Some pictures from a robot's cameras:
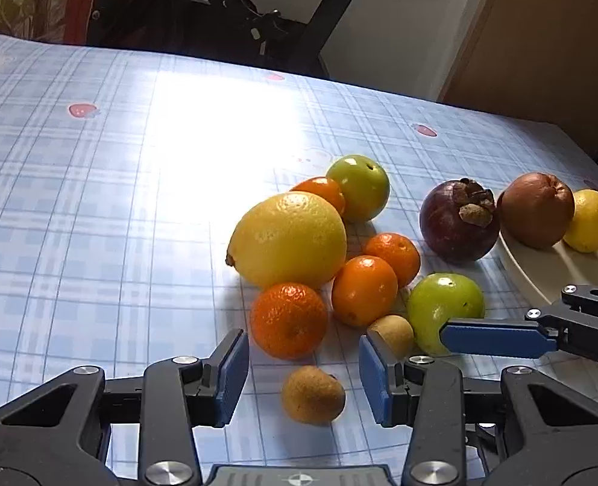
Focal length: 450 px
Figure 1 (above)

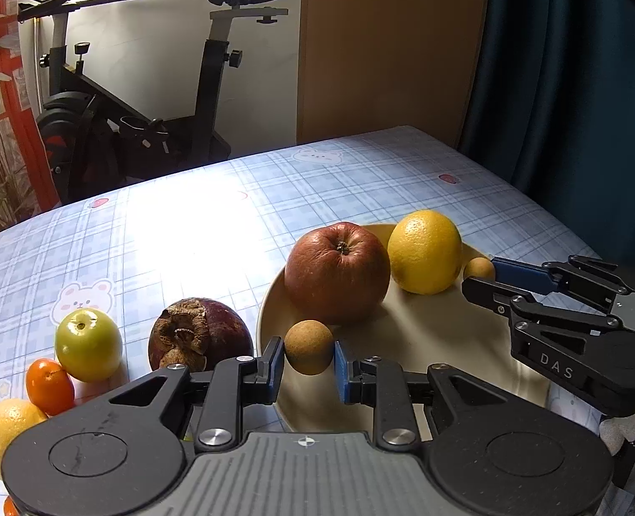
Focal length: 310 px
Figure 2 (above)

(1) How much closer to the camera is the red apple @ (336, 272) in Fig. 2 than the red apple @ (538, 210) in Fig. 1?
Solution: 15.6 centimeters
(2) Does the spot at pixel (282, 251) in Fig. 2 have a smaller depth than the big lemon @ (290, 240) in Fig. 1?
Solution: no
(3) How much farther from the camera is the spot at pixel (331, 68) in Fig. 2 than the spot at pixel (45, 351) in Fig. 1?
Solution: 26.9 centimeters
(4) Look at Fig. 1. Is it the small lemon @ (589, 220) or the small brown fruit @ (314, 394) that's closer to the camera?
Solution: the small brown fruit
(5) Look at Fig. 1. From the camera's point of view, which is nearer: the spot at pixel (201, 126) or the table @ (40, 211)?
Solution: the table @ (40, 211)
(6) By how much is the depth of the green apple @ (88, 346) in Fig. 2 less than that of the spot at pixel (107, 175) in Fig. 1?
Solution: 15.0 centimeters
